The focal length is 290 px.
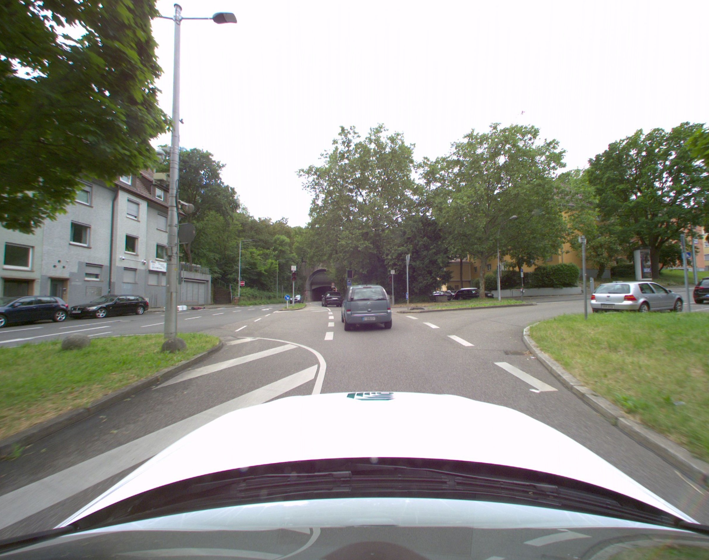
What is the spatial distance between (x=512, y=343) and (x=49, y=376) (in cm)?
883

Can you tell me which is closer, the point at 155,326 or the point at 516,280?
the point at 155,326

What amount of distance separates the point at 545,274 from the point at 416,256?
62.3 ft

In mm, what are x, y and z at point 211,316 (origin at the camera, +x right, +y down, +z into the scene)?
(-8410, 2144, 17256)

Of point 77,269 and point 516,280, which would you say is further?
point 516,280

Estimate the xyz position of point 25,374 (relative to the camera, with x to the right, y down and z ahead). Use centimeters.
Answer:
(-543, 154, 496)

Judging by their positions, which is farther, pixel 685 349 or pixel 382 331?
pixel 382 331

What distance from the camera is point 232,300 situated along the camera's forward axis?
38971 mm

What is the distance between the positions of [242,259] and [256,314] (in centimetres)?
2687

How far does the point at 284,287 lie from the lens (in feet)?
230

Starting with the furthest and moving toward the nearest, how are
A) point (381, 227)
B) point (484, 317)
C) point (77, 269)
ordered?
point (381, 227)
point (77, 269)
point (484, 317)

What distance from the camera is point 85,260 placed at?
21.6 m

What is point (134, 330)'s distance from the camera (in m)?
11.4

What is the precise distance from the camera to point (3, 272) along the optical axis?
55.7 ft

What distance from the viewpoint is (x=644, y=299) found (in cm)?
1061

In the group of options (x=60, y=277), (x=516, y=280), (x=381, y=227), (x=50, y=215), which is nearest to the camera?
(x=50, y=215)

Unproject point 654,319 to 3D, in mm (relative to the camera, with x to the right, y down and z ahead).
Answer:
(8706, 1123, 7904)

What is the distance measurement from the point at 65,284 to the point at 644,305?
32.4 meters

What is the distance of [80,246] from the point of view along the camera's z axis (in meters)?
21.3

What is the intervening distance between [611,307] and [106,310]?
2686 cm

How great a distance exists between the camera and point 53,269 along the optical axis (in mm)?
19470

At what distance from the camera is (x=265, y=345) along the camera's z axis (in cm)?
778

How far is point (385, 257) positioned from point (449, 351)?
25.1 meters
